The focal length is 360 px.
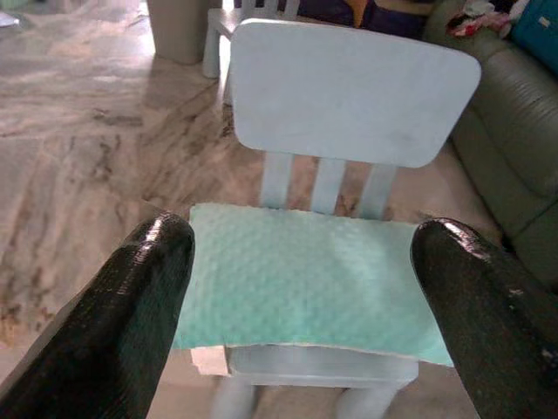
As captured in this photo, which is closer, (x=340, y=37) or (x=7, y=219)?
(x=340, y=37)

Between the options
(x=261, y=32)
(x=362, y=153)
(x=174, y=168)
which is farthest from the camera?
(x=174, y=168)

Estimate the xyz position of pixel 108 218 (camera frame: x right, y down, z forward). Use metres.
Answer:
(-0.464, 0.020, 0.929)

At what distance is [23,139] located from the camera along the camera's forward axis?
106.5 cm

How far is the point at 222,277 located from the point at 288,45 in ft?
1.020

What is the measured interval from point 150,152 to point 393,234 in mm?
843

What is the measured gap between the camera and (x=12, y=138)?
106.0 centimetres

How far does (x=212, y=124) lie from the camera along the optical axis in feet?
4.176

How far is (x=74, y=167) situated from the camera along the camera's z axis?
1.024m

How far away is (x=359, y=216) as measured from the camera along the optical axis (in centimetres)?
61.7

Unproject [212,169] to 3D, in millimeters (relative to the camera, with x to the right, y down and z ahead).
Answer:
(-228, -129, 1115)

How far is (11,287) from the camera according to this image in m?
0.779

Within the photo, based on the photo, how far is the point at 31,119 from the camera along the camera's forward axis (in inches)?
44.47

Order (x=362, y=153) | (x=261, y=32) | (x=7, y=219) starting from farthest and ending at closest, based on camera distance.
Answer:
1. (x=7, y=219)
2. (x=362, y=153)
3. (x=261, y=32)

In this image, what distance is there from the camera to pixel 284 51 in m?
0.452

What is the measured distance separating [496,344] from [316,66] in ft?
1.482

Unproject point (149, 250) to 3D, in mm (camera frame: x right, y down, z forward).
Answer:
(-30, 9, 79)

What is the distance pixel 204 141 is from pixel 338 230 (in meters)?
0.782

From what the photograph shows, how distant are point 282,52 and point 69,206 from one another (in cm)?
76.9

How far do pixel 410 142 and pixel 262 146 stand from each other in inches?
8.74

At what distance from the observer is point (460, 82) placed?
48.9 cm

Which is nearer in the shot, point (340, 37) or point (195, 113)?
point (340, 37)

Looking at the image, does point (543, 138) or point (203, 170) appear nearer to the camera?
point (543, 138)
